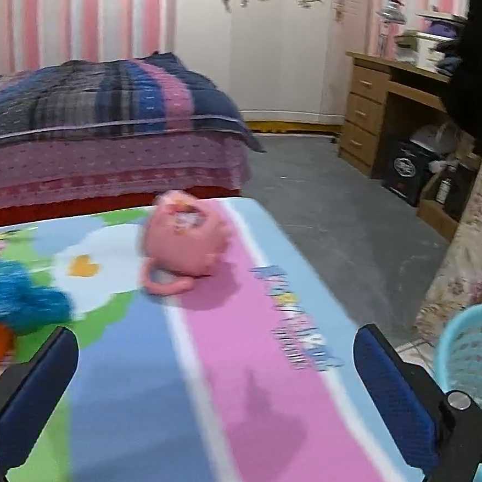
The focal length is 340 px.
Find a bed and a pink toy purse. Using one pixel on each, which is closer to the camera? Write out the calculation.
Bed: at (22, 144), depth ≈ 90.6 cm
Pink toy purse: at (186, 243), depth ≈ 31.4 cm
Depths: 31.4 < 90.6
Closer: pink toy purse
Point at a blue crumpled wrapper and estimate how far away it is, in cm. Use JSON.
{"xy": [16, 298], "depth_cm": 24.8}
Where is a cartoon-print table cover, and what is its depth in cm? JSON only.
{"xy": [192, 424], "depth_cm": 21.5}
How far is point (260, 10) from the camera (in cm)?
203.0
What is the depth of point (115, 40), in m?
2.437
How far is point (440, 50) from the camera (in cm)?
121.0
